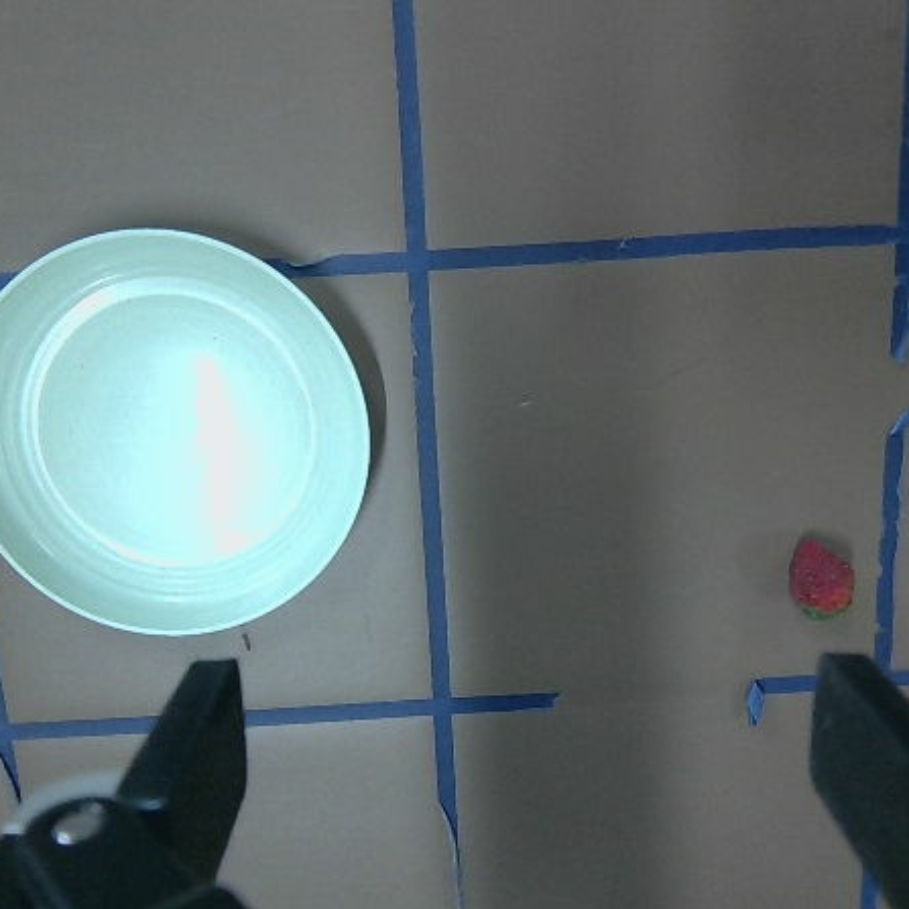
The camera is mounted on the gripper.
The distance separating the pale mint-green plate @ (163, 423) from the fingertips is 0.353 metres.
